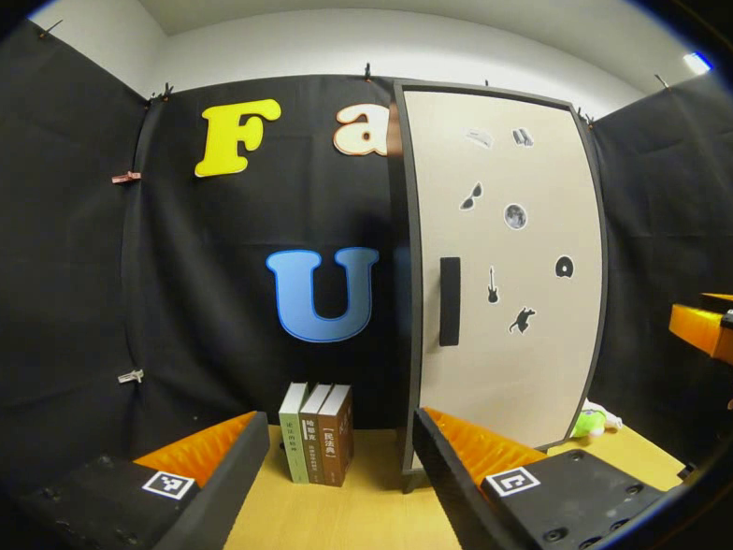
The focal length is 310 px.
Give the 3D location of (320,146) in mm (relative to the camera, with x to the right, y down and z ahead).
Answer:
(-140, -466, 864)

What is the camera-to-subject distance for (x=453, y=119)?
0.429m

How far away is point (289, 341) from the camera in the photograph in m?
0.872

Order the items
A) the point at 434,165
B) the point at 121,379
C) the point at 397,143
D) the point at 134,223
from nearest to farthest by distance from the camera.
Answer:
the point at 434,165 < the point at 397,143 < the point at 121,379 < the point at 134,223

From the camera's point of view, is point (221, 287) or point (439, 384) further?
point (221, 287)

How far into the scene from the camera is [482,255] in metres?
0.439

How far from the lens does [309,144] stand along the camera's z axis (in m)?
0.861

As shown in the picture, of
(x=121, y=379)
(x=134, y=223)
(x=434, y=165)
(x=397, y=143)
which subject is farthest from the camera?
(x=134, y=223)

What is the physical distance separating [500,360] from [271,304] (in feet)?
2.165

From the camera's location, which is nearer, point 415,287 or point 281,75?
point 415,287

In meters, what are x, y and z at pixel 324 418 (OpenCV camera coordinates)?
(-0.075, 0.321, 0.521)

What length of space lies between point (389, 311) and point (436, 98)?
0.669m

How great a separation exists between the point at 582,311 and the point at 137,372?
3.925 ft

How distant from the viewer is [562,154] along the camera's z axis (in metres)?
0.420

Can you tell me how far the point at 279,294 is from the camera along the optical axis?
86.0 cm

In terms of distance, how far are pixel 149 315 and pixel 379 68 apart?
1.289 metres

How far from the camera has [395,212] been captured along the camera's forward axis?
2.111ft

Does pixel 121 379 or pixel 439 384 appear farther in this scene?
pixel 121 379

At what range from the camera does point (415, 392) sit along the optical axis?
46.4 cm

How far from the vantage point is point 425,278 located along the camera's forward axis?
0.449 metres

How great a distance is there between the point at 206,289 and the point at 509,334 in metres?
0.804

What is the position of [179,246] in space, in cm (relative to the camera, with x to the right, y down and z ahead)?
(-56.3, -9.8, 77.6)

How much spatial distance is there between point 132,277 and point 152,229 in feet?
0.615
